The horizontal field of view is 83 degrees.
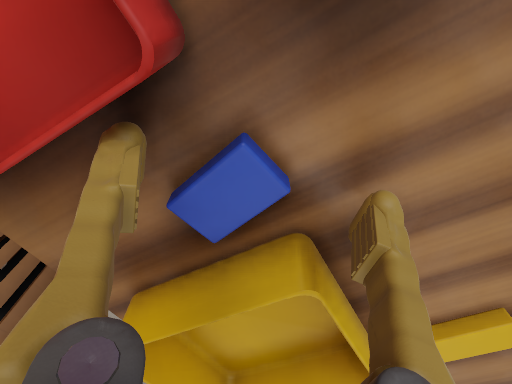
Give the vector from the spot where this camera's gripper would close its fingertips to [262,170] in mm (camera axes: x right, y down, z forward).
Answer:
(2, -6, 0)

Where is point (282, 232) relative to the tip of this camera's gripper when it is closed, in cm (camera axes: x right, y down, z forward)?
(1.6, 2.9, 4.0)

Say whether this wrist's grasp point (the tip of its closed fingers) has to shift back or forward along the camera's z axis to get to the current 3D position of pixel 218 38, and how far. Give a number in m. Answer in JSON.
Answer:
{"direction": "back", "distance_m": 0.018}

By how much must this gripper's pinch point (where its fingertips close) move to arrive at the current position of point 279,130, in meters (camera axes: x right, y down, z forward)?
(0.011, -0.026, 0.004)

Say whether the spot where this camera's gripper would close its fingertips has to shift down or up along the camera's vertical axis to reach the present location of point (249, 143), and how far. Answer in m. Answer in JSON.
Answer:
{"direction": "up", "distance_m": 0.018}

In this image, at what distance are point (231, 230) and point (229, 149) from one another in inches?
1.84

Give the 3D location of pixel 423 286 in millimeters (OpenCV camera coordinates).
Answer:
(118, 66, 202)

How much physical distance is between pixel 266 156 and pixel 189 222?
0.178 ft

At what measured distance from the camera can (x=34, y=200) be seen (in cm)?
16.5

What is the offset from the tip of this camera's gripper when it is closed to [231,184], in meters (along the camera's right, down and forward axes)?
(-0.013, 0.001, 0.005)

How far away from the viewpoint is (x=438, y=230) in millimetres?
173

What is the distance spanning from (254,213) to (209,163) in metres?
0.035

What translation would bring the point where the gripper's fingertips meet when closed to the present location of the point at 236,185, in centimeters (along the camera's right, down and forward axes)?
(-1.0, 0.1, 0.5)

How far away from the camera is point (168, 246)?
7.25 inches

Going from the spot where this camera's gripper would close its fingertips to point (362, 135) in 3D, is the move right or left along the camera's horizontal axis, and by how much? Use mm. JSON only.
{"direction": "right", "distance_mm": 51}

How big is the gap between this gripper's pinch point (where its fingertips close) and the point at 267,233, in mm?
51

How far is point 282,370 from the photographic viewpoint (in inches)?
9.96

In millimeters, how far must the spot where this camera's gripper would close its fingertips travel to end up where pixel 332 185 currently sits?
46

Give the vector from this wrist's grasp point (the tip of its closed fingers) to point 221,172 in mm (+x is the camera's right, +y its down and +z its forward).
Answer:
(-17, -5, 1)

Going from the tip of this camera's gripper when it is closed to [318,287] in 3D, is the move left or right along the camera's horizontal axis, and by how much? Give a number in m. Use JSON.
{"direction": "right", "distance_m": 0.030}
